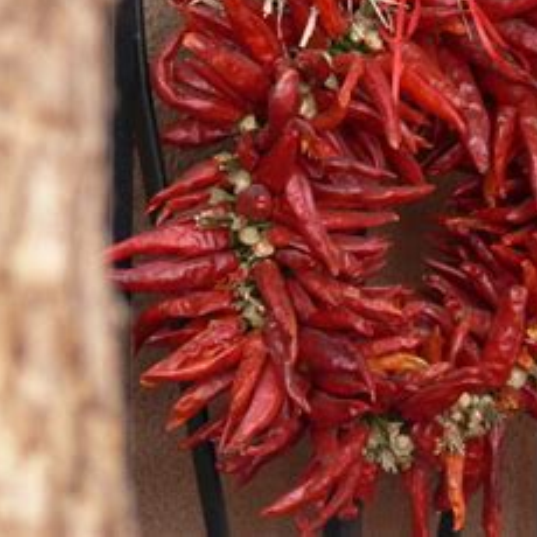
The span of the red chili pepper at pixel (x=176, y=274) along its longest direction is 0.2 ft.
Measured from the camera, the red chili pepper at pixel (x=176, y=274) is 5.0 ft away.
